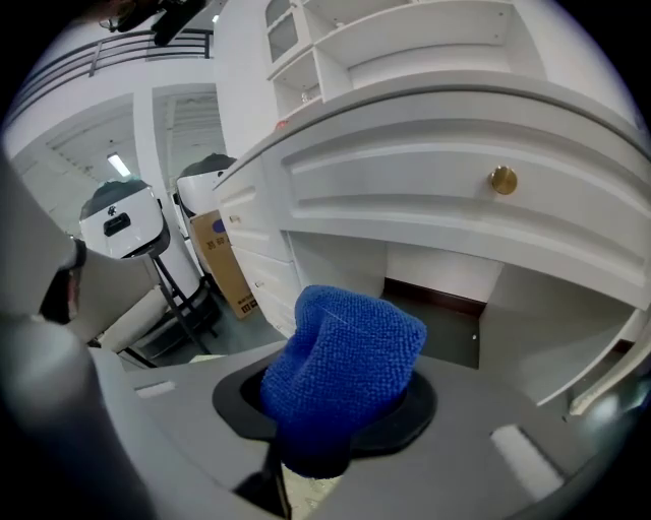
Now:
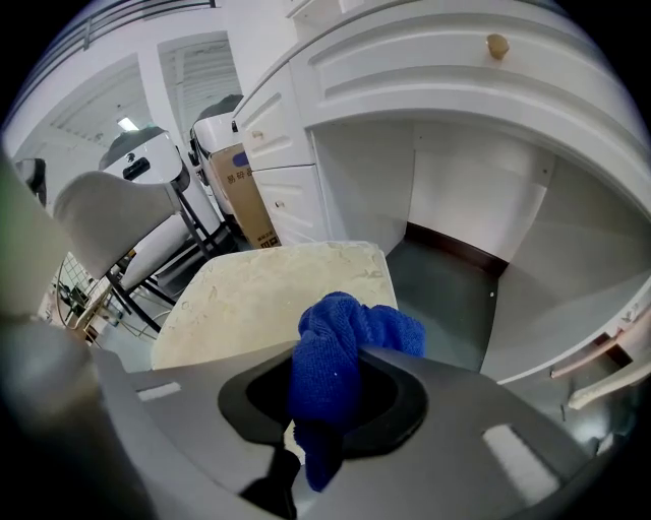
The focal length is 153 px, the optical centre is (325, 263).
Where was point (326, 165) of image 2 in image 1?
[302, 258]
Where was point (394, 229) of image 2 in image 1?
[372, 287]
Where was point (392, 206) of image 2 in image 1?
[368, 271]
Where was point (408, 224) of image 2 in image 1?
[386, 280]
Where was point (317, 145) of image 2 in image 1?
[294, 243]
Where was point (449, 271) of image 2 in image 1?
[430, 321]
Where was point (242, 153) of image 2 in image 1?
[221, 221]
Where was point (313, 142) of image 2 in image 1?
[290, 241]
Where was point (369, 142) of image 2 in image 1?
hidden
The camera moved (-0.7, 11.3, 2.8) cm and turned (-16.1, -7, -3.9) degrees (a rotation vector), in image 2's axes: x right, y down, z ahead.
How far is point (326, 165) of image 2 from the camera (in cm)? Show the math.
Match in image 1: (302, 258)
Lens distortion: too large to triangulate
Depth by eye ≈ 31.0 cm
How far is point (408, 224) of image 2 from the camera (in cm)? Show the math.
Match in image 1: (386, 280)
Lens distortion: too large to triangulate
Depth by eye ≈ 83.7 cm
